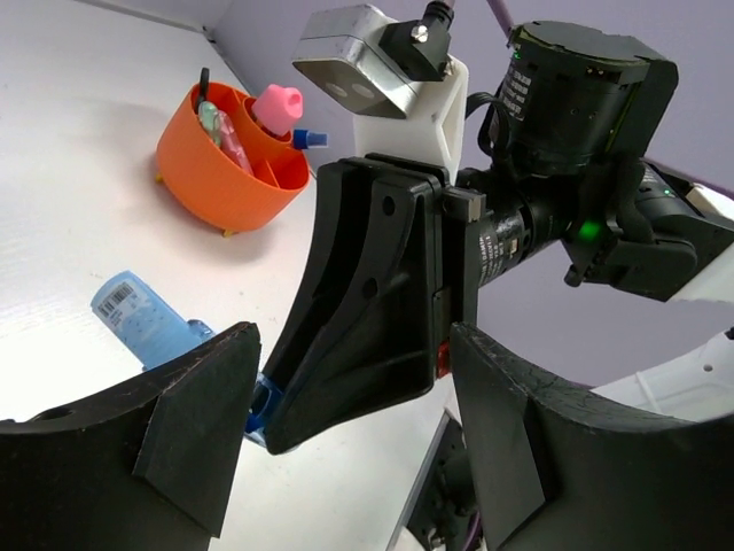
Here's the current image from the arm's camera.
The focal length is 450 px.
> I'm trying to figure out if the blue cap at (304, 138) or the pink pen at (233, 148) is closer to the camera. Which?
The pink pen
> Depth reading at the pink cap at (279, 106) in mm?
431 mm
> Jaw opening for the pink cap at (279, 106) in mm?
40 mm
